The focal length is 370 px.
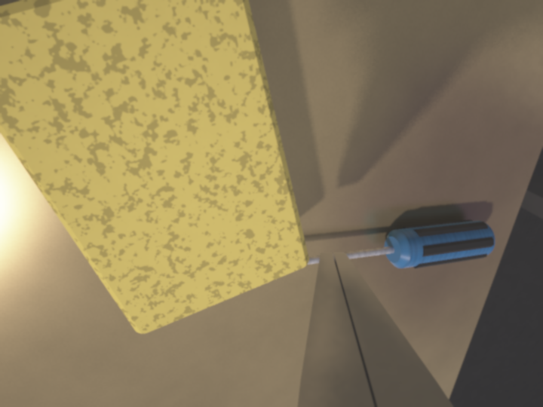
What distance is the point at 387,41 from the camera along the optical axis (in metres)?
0.14

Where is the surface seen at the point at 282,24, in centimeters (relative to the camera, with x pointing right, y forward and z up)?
(0.4, 12.4, 6.0)

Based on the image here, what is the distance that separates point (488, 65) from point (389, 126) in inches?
1.96

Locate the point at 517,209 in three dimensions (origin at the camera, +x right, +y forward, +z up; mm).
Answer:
(140, 211, -3)

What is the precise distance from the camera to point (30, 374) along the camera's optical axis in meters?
0.16

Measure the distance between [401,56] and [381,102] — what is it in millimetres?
18

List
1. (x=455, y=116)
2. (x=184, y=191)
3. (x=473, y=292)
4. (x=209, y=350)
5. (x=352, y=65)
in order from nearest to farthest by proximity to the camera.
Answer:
(x=184, y=191)
(x=352, y=65)
(x=455, y=116)
(x=209, y=350)
(x=473, y=292)

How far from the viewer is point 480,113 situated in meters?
0.17

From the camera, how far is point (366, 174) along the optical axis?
165 mm

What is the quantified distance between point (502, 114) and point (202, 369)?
0.634 ft

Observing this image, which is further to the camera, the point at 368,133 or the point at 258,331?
the point at 258,331

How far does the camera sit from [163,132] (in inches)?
3.95

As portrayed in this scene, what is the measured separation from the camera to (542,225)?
1870 mm

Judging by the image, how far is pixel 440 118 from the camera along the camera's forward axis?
16.3cm

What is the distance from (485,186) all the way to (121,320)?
0.19 m

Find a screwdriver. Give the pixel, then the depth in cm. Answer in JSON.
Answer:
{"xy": [432, 244], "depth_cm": 17.5}

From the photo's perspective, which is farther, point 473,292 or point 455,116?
point 473,292

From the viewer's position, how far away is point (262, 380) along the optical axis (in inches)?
8.33

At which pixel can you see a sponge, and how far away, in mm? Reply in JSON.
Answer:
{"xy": [153, 146], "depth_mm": 101}
